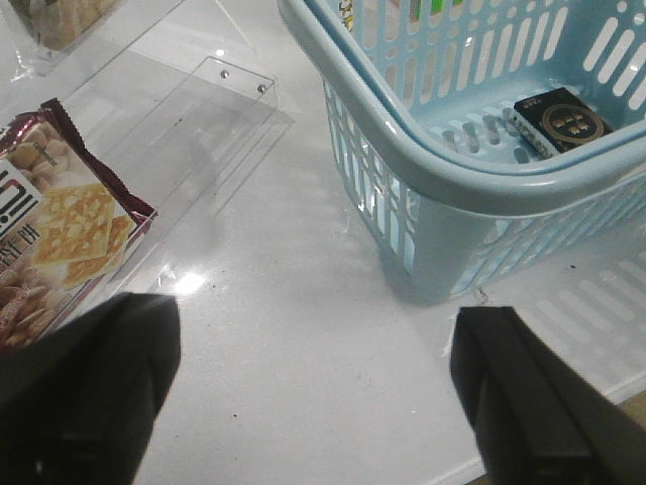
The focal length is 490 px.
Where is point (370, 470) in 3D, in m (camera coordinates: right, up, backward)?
(0.029, -0.154, -0.308)

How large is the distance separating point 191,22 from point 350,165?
1.065 feet

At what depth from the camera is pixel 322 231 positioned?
0.41 m

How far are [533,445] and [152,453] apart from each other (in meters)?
0.31

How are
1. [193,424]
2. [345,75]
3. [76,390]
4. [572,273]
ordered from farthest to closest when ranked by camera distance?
[572,273], [193,424], [345,75], [76,390]

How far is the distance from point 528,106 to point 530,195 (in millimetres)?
266

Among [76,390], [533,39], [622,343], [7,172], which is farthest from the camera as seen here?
[533,39]

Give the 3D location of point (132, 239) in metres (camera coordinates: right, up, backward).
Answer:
(-0.150, -0.016, -0.390)

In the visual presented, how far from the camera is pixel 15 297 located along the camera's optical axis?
0.32m

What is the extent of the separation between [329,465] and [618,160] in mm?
237

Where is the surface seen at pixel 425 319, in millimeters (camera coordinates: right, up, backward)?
(74, -73, -362)

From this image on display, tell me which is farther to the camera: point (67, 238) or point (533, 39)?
point (533, 39)

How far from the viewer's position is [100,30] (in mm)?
382

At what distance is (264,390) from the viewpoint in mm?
337

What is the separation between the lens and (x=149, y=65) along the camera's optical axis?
0.54 m

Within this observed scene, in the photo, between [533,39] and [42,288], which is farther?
[533,39]

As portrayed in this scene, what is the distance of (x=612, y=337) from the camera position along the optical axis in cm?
35.0

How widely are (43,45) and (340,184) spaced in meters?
0.25

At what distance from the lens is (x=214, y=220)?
419 mm

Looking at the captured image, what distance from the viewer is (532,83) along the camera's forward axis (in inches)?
18.99

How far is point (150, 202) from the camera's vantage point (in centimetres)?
43.2

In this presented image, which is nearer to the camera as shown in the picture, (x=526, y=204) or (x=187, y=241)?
(x=526, y=204)

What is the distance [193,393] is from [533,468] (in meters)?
0.30
